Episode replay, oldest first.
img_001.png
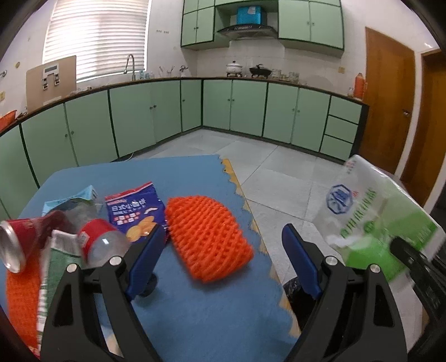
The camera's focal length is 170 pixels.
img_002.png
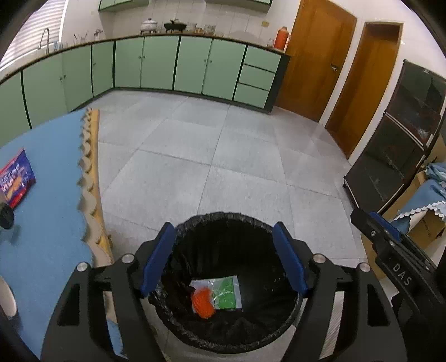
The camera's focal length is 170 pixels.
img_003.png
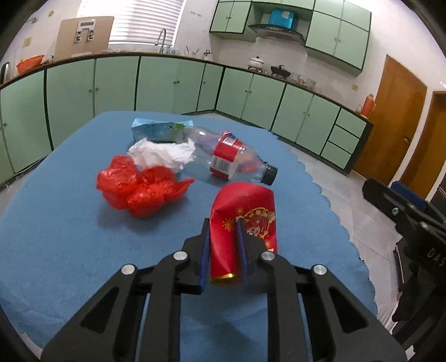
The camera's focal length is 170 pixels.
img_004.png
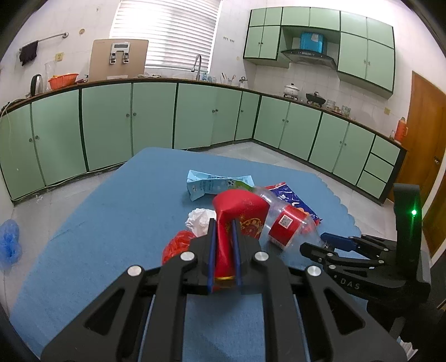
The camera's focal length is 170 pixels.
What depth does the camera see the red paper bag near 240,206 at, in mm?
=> Around 119 millimetres.
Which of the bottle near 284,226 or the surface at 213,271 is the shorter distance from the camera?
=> Looks like the surface at 213,271.
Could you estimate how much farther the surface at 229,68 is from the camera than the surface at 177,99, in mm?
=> Just about 813 millimetres.
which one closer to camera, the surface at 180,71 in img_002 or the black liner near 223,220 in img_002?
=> That's the black liner near 223,220 in img_002.
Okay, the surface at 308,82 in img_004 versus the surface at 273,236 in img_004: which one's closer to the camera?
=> The closer one is the surface at 273,236 in img_004.
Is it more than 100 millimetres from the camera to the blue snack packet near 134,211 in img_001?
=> yes
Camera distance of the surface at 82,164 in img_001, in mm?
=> 1106 millimetres or so.
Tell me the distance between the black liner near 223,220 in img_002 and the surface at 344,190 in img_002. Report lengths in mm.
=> It comes to 1234 millimetres.
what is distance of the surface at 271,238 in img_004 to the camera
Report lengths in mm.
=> Depth: 214 millimetres.
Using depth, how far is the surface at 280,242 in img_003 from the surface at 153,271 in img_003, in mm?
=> The distance is about 154 millimetres.
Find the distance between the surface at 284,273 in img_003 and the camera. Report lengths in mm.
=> It's 62 millimetres away.
